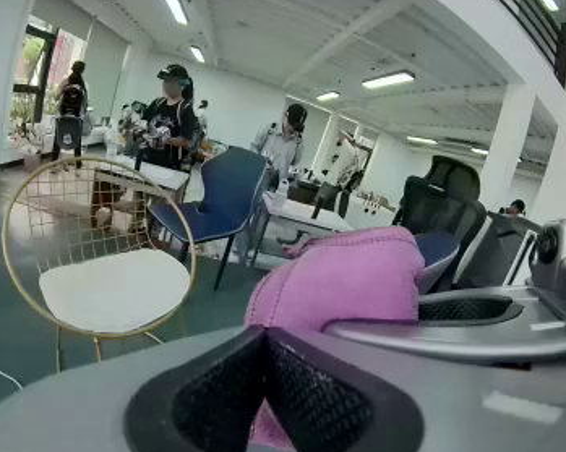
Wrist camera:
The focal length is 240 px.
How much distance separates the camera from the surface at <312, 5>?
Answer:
2.10 m
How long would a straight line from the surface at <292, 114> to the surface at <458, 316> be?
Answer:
1.98 m
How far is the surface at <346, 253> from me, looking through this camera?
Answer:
0.13 m
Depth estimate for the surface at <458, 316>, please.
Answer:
0.12 m
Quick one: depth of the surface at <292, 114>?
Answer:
1.86 m
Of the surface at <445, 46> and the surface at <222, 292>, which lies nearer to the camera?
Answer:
the surface at <222, 292>
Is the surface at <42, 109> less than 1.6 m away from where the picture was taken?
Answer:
no
